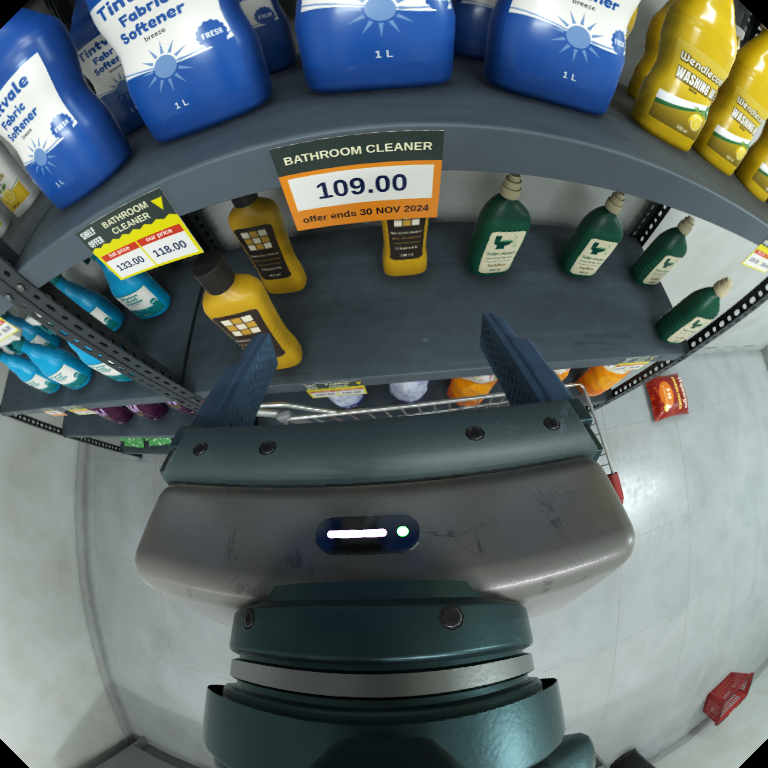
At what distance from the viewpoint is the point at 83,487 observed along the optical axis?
4.321ft

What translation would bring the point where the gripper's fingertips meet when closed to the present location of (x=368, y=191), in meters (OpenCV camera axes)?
(-0.006, -0.100, 0.014)

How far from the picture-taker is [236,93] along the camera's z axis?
0.14 meters

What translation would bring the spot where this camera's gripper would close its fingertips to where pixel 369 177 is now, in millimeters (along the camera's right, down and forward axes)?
(-5, -104, 4)

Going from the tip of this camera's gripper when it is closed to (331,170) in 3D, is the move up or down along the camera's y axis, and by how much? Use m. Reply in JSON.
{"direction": "up", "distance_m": 0.105}

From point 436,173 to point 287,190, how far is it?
0.310 ft

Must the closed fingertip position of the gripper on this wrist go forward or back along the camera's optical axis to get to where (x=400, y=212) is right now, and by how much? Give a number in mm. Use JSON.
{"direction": "forward", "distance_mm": 33}

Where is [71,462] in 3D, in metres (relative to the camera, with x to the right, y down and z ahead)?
(-2.001, 0.503, 1.260)

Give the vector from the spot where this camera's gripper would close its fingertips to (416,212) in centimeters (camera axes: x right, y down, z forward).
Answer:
(2.7, -9.5, 3.4)

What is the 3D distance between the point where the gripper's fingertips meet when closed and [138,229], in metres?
0.20

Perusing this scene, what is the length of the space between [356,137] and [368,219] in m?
0.07

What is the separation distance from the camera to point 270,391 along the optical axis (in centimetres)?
51.8

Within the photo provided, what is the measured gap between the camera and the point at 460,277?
54.9 cm

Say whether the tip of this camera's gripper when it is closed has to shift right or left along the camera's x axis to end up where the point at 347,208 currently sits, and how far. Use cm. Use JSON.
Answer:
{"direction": "left", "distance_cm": 2.0}

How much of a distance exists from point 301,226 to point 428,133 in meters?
0.11

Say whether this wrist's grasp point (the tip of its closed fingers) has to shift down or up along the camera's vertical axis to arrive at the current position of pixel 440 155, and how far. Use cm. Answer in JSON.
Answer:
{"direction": "up", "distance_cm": 11.2}

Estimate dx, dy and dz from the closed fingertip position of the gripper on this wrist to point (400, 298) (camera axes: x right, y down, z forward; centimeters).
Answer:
(3.3, -12.6, 37.7)

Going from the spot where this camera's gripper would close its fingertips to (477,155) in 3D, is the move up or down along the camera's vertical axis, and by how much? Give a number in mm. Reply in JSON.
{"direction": "up", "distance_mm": 115}

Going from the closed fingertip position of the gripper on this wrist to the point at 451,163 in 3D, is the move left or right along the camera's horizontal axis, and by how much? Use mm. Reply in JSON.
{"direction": "right", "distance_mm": 46}

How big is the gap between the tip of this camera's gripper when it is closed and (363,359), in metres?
0.34
